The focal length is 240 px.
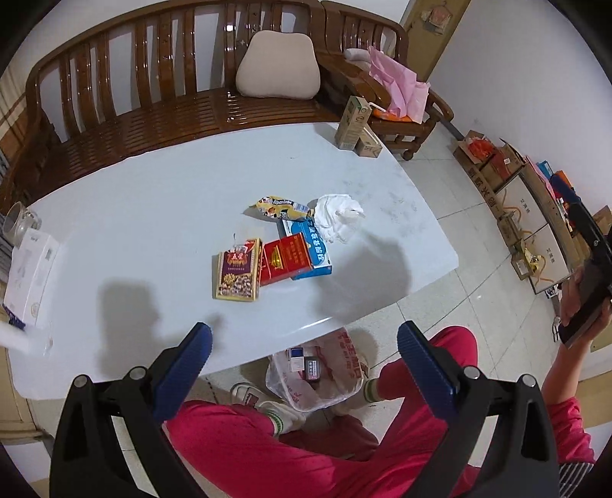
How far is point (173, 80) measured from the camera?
0.768 metres

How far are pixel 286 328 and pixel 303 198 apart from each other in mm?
240

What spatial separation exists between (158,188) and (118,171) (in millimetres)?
144

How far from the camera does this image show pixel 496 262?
4.137 feet

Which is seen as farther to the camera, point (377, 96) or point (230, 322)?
point (377, 96)

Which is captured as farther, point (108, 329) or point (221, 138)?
point (221, 138)

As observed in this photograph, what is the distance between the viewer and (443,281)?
107.5 centimetres

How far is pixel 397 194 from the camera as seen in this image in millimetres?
497

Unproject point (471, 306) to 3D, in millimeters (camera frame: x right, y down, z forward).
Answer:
(937, 274, 1052)

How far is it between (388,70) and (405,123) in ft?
1.055

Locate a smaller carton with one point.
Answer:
(368, 148)

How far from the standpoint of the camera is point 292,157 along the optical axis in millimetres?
479

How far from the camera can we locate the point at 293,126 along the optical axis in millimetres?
532

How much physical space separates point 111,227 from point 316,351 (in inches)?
28.81

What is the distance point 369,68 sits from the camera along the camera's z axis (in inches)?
37.62

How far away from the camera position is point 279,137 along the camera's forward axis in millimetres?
503

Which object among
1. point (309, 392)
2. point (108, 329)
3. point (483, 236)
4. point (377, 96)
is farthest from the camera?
point (483, 236)

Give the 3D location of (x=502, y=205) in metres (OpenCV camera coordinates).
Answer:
(1.647, -0.432, 1.398)
